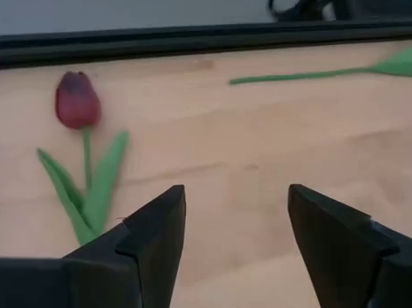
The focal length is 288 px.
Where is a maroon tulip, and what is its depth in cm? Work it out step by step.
Pixel: (77, 101)
Edge pixels: (78, 72), (78, 128)
Size in the image = 128 - 72 = 56 px
Real size ~ 4.7 cm
Depth = focal length * real size / size in the image = 288 * 4.7 / 56 = 24.2 cm
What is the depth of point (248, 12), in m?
0.315
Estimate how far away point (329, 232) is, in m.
0.075
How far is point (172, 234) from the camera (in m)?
0.085
